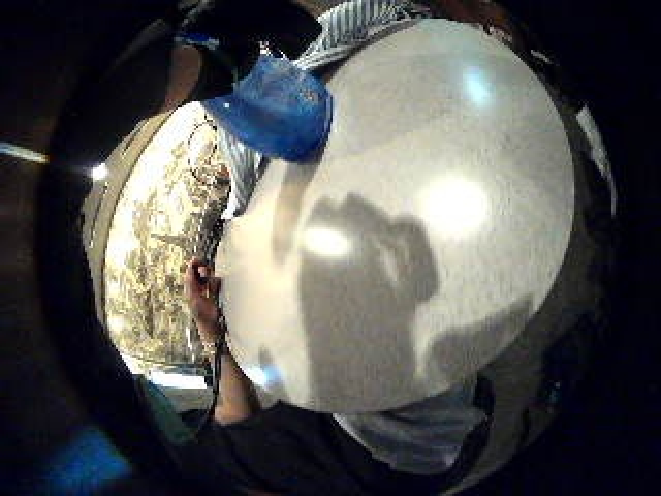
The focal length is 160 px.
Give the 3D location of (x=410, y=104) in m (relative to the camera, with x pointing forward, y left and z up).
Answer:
(0.063, -0.041, 0.075)

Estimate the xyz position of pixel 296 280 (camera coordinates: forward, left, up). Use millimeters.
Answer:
(95, 25, -26)

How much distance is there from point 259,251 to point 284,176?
83mm

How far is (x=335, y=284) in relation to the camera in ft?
0.235

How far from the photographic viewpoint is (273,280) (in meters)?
0.118

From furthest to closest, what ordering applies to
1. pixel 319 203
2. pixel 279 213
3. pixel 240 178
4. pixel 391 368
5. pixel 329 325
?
pixel 240 178
pixel 279 213
pixel 319 203
pixel 329 325
pixel 391 368

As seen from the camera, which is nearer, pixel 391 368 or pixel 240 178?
pixel 391 368

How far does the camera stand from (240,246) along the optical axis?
226 millimetres

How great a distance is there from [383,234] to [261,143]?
10.5 cm

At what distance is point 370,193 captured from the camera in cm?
7.0

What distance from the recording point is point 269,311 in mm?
112

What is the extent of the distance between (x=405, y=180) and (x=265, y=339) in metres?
0.149

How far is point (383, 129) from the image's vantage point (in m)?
0.073

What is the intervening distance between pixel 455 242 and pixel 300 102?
0.437ft

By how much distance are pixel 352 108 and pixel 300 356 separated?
17.8cm

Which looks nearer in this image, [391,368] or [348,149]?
[391,368]

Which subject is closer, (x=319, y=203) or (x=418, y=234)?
(x=418, y=234)

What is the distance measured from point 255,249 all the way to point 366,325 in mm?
157

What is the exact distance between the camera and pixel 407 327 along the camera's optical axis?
0.044 m

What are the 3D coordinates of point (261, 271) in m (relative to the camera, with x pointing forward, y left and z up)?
(0.141, 0.072, -0.032)

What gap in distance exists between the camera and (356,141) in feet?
0.282

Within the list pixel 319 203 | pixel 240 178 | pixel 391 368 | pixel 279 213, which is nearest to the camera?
pixel 391 368

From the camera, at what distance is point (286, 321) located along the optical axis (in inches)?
3.67
